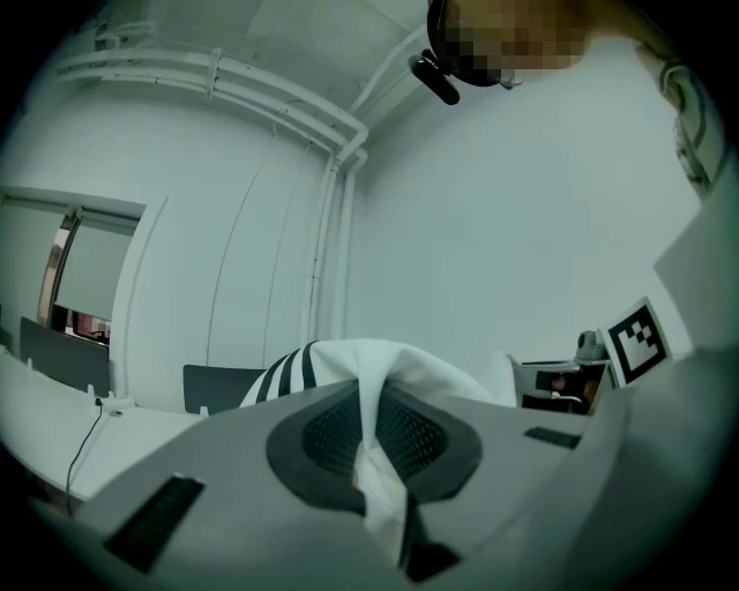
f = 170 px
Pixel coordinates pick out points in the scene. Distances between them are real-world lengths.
<question>How far is point (x=361, y=139) to point (x=493, y=336)?</question>
<answer>Approximately 162.0 cm.</answer>
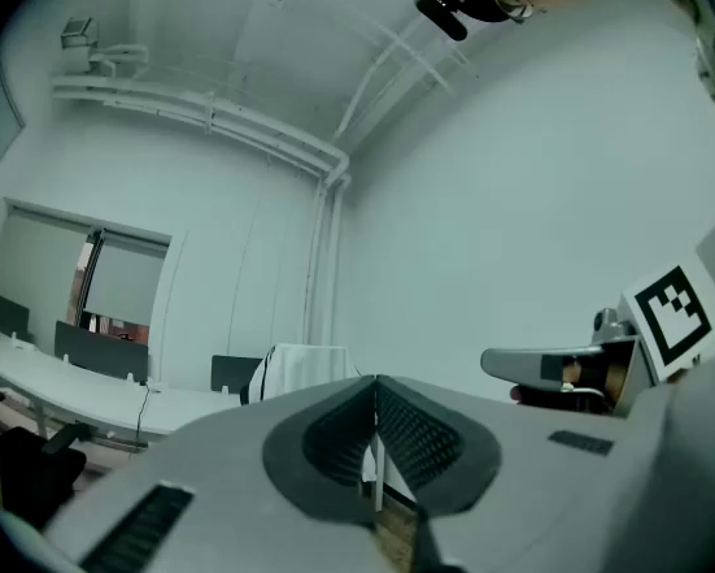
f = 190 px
<question>How far is the white garment located at (x=302, y=369) to point (x=393, y=347)?</question>
<answer>Approximately 79.7 cm.</answer>
